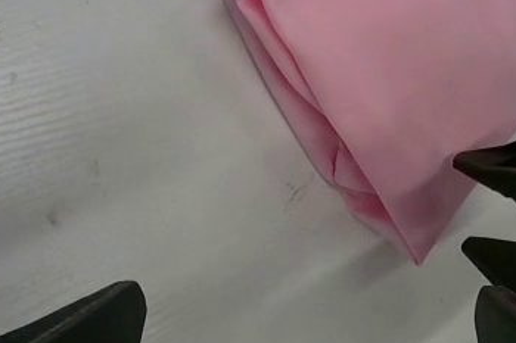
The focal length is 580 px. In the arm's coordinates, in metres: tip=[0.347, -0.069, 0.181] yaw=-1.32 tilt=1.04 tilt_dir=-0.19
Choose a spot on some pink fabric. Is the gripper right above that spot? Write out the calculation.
Pink fabric: pixel (413, 3)
Going straight down, the gripper lands at: (125, 266)
Offset right in the image ≈ 0.144 m
Offset up in the image ≈ 0.148 m
Image right, in the arm's axes = (cos(yaw), sin(yaw)) = (cos(-1.32), sin(-1.32)) = (0.248, -0.969)
Image up, in the arm's axes = (-sin(yaw), cos(yaw)) = (0.969, 0.248)
Move = offset right × image right + offset up × image up = 0.144 × (0.248, -0.969) + 0.148 × (0.969, 0.248) = (0.179, -0.103) m
Target = tip + move = (0.347, -0.069) + (0.179, -0.103) = (0.526, -0.172) m
Length of the move = √(0.179² + (-0.103)²) = 0.207 m
Lined up (within 0.02 m)? 0.207 ≥ 0.02, so no
